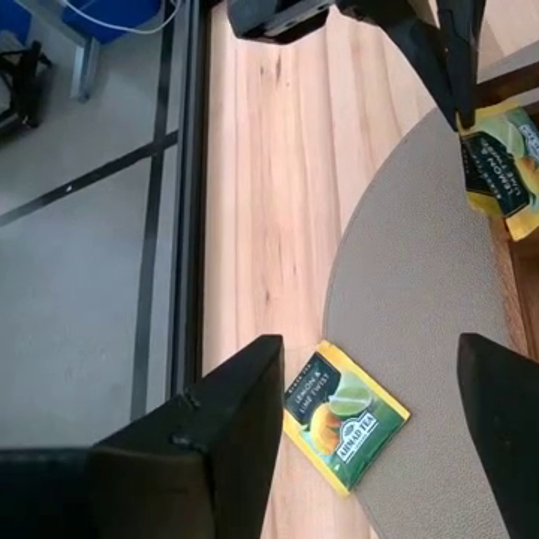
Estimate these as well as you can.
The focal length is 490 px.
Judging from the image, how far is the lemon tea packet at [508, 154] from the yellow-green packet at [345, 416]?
around 179 millimeters
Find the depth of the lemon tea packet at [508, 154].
around 241 millimeters
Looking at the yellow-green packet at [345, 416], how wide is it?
around 74 millimeters
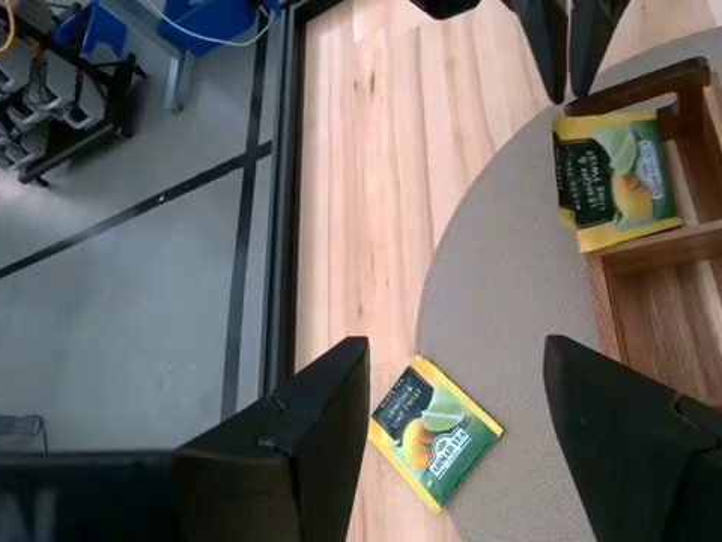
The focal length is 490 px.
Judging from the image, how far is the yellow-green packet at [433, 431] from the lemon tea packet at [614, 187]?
around 177 millimeters
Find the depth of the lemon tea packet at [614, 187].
around 243 millimeters
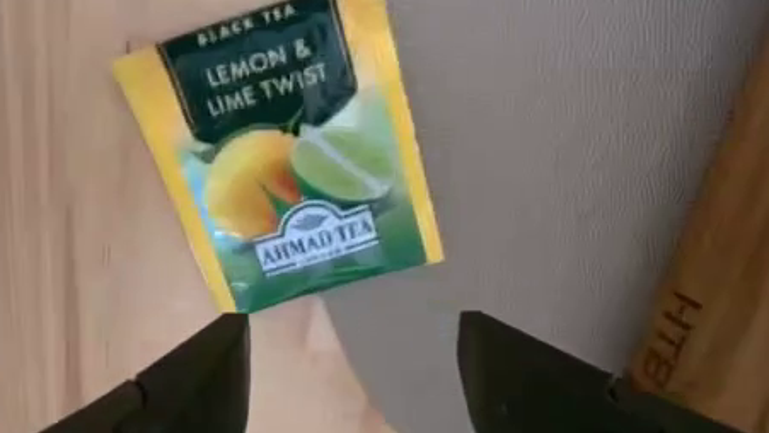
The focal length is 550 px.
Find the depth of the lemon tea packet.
around 131 millimeters
